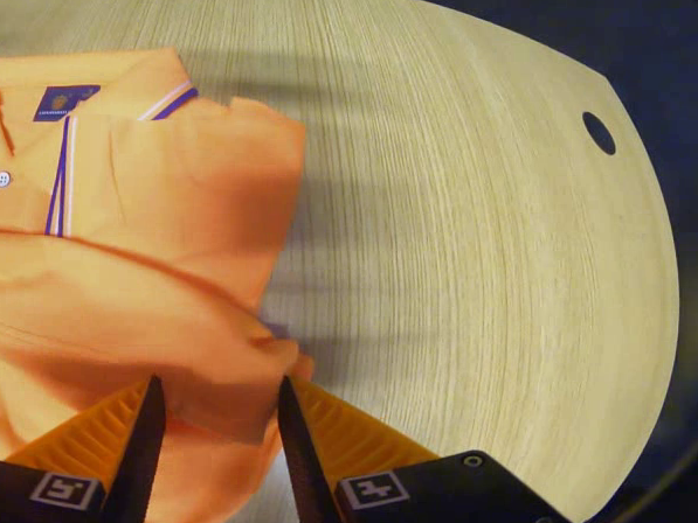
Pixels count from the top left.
1. The orange polo shirt at (118, 200): less than 4 inches from camera? Reply YES or NO.
NO
2. Can you see the collar? Reply YES or NO.
YES
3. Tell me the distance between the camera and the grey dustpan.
no grey dustpan in this image
4. Which is closer: the spot at (246, 327), the spot at (495, 193)?
the spot at (246, 327)
